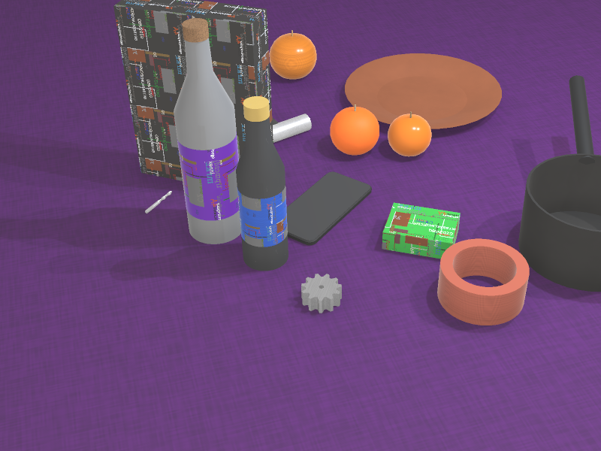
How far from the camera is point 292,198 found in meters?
1.229

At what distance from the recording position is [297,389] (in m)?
0.942

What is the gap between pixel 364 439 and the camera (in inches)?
34.87

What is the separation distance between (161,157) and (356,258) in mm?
342

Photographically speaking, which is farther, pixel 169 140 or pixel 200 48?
pixel 169 140

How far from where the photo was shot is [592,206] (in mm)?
1169

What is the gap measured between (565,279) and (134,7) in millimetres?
654

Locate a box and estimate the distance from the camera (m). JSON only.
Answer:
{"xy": [420, 230], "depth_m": 1.114}

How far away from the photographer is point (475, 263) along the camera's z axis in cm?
107.3

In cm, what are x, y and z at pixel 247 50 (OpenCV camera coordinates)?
(-6.8, -22.4, 109.4)

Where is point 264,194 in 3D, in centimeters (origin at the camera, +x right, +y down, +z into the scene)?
(-4.3, -3.8, 102.8)

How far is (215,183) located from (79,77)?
1.892ft

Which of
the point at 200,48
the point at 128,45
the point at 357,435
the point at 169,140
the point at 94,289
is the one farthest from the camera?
the point at 169,140

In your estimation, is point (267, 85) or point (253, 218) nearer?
point (253, 218)

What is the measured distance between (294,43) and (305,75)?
6.2 centimetres

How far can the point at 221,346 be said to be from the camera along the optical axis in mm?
996

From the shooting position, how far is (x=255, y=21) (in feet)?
3.535

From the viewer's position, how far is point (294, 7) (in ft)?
5.776
